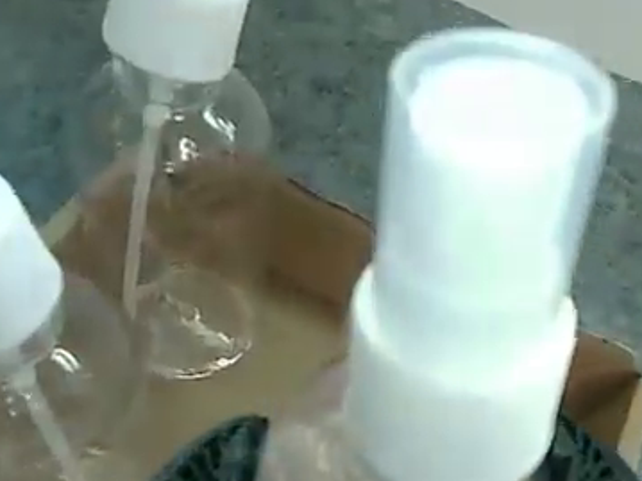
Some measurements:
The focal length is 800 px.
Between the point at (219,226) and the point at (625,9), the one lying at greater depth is the point at (625,9).
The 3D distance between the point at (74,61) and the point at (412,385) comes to 24 cm.
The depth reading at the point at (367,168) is 28 cm.
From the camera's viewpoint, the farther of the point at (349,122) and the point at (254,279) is the point at (349,122).
